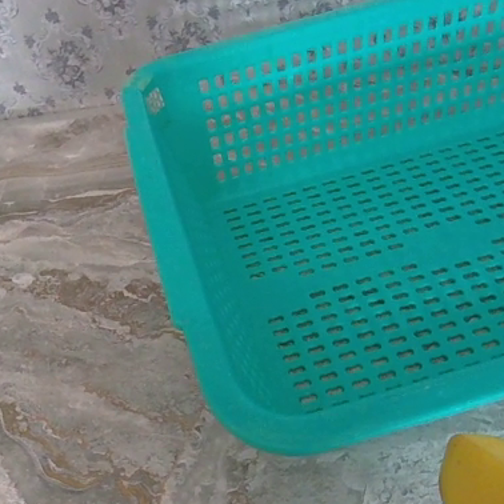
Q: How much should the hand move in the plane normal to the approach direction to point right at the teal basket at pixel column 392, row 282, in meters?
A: Move the gripper 0.131 m right and 0.074 m down.
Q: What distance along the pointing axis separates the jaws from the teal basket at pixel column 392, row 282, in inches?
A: Approx. 8.6 in.
